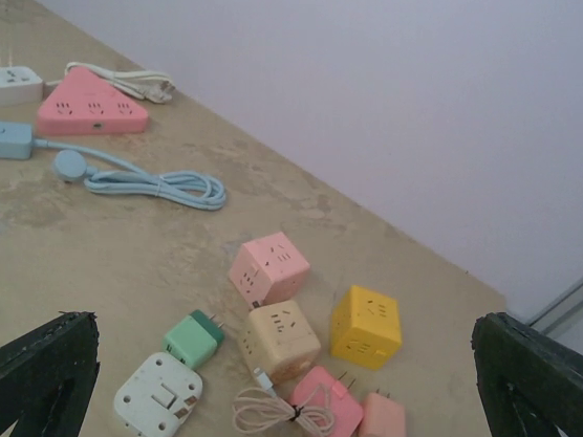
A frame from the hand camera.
**Question:** If you swept your gaze across the photo from one side edge to the other, which edge, right or left, should you start from to reach the socket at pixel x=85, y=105 as late as possible?
**Answer:** right

**Question:** A tool is carried from the socket straight over to the plug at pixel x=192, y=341. Does it head right or left in the picture?
**Answer:** right

